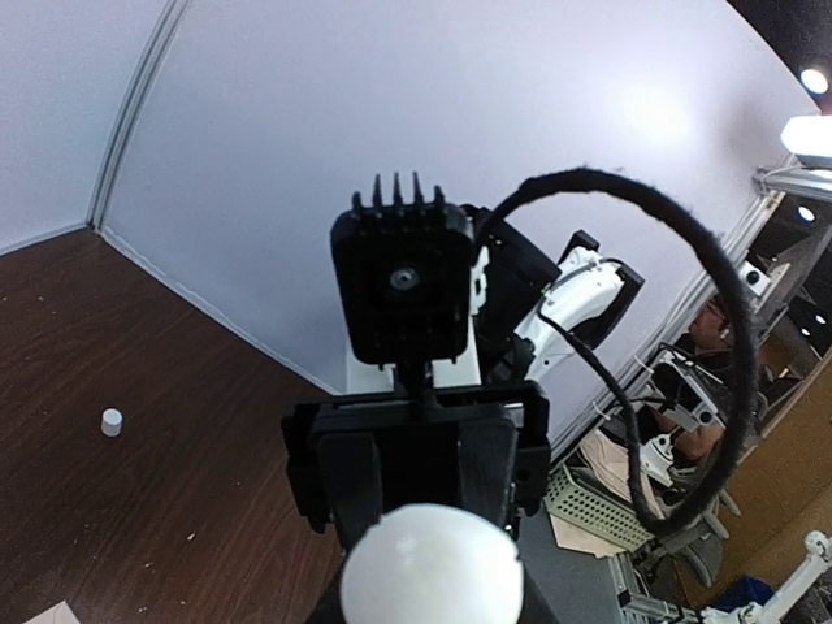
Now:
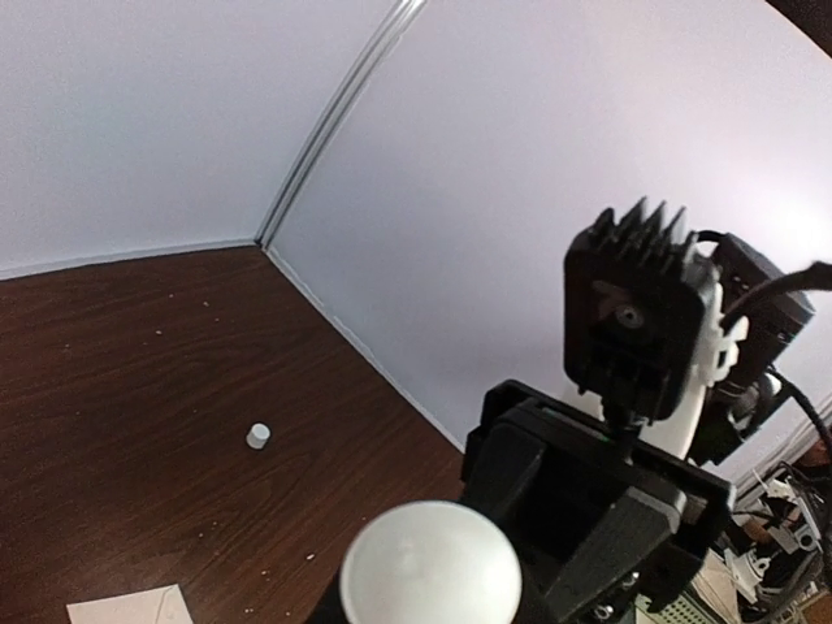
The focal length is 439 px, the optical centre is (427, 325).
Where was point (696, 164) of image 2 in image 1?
[523, 59]
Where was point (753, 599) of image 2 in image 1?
[668, 482]
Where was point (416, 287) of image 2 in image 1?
[251, 234]
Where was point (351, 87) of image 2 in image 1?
[160, 42]
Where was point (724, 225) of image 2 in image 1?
[561, 116]
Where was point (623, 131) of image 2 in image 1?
[442, 37]
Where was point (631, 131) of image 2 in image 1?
[450, 36]
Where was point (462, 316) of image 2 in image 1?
[301, 254]
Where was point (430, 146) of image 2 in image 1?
[244, 86]
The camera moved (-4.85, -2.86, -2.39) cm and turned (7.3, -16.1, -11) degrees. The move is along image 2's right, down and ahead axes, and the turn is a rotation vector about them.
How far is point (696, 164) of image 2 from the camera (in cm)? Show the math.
In image 1: (523, 59)
Lens distortion: too large to triangulate
Depth by eye ≈ 55.3 cm
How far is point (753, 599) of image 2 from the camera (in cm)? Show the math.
In image 1: (668, 482)
Lens distortion: too large to triangulate
Depth by eye ≈ 87.0 cm
